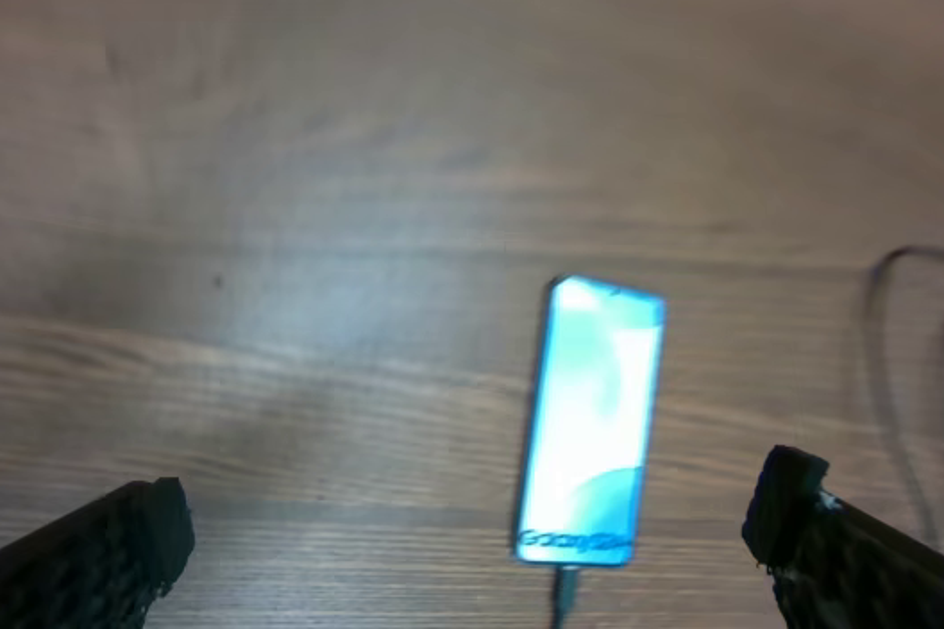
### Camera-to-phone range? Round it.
33cm

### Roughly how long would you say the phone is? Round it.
16cm

